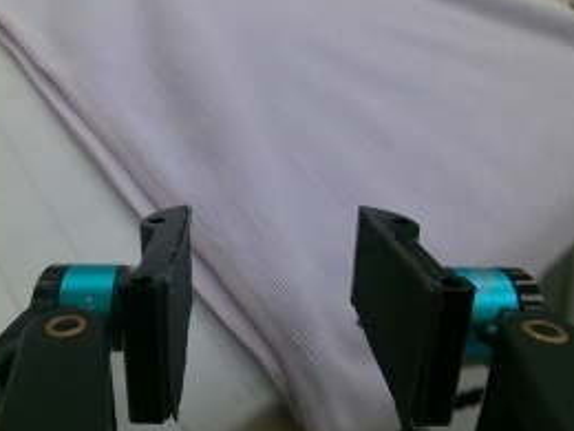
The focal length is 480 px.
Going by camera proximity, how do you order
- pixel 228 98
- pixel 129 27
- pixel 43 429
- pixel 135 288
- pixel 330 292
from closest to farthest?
pixel 43 429, pixel 135 288, pixel 330 292, pixel 228 98, pixel 129 27

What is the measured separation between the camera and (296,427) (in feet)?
0.395

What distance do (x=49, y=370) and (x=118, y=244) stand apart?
85mm

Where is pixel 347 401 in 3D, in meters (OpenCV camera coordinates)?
(0.013, 0.041, 0.108)

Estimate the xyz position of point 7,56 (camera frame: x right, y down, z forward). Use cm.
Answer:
(-11.6, -6.6, 18.7)

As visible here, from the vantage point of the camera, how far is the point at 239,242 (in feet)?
0.493

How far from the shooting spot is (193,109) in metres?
0.195

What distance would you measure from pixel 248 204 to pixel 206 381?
0.211ft

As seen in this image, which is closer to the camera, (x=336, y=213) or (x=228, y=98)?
(x=336, y=213)

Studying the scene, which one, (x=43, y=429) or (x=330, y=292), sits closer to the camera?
(x=43, y=429)

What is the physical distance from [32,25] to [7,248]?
13.0 cm

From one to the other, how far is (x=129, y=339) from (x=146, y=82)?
153 mm

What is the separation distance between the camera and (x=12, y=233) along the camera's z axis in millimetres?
131

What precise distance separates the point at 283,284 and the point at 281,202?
1.39 inches

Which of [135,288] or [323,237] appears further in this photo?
[323,237]

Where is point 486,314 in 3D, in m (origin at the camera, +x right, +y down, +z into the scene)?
(0.031, 0.016, 0.080)

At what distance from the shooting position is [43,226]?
0.136m

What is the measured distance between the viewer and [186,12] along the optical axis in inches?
9.74

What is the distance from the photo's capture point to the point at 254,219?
160 millimetres

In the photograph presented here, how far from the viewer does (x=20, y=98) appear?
6.74 inches

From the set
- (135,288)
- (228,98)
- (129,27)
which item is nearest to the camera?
(135,288)

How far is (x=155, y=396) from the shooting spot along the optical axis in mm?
74

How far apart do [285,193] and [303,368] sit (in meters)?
0.067
